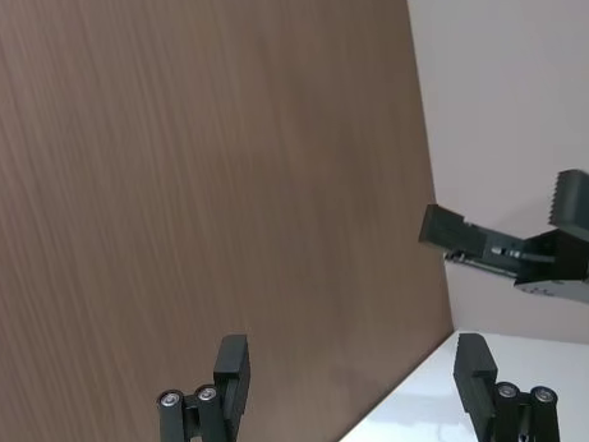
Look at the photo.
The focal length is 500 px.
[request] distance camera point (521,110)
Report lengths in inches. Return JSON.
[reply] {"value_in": 26.6}
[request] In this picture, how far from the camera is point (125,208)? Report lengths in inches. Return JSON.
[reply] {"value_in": 16.2}
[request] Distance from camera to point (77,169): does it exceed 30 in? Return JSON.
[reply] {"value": false}
